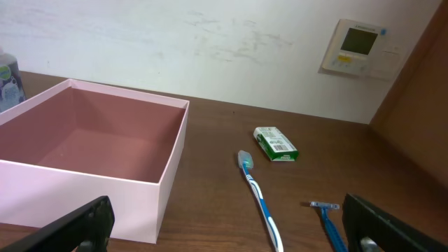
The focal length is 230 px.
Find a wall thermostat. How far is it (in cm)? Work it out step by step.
Pixel: (357, 47)
Edge pixels: (349, 73), (360, 23)
Size in the image = √((360 − 349)² + (73 − 23)²) = 51 px
Physical size ≈ 12.5 cm
Distance = focal length × physical size ÷ size in the image = 230 × 12.5 ÷ 51 = 56.4 cm
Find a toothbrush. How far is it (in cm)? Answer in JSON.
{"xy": [260, 197], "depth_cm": 32.5}
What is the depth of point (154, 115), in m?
0.387
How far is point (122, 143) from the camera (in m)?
0.386
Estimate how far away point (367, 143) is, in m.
0.588
